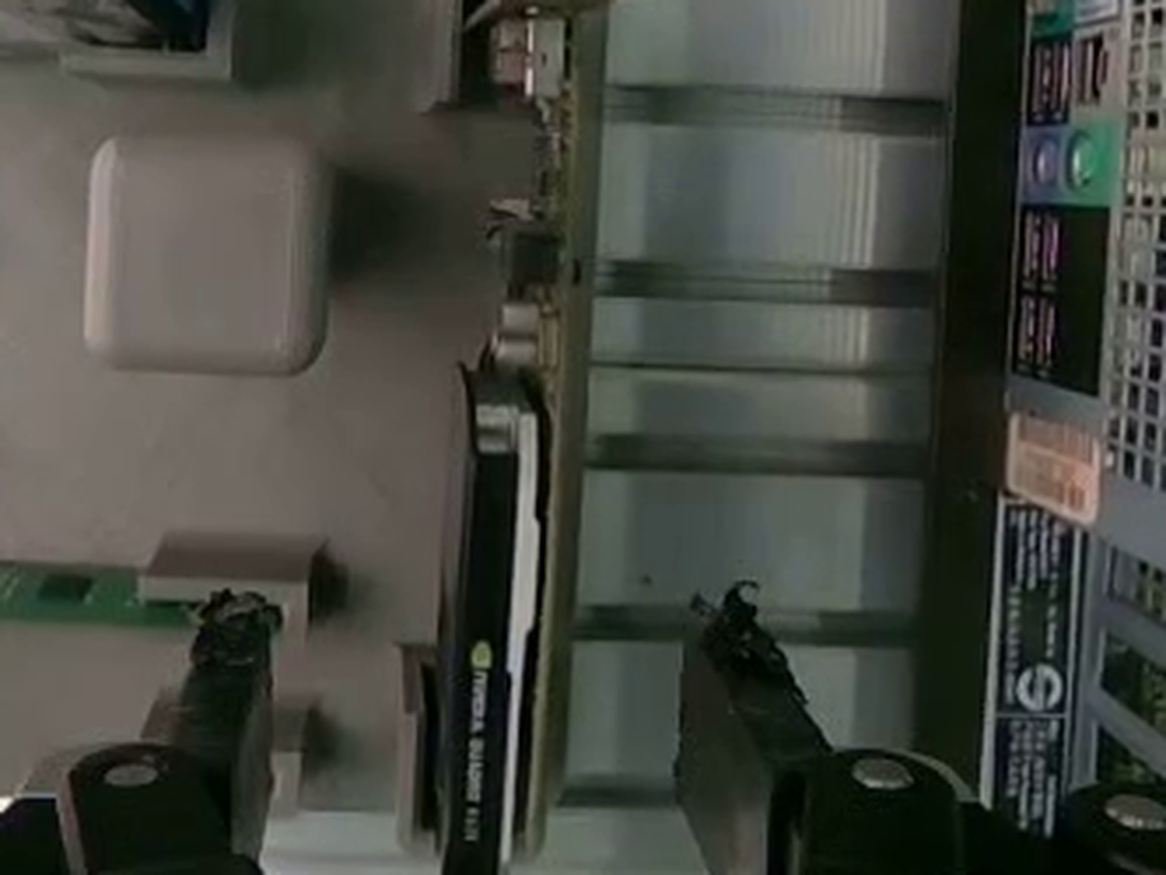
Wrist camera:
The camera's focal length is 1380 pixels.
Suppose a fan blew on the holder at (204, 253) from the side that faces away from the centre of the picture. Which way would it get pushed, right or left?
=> right
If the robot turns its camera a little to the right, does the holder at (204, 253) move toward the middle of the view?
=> no
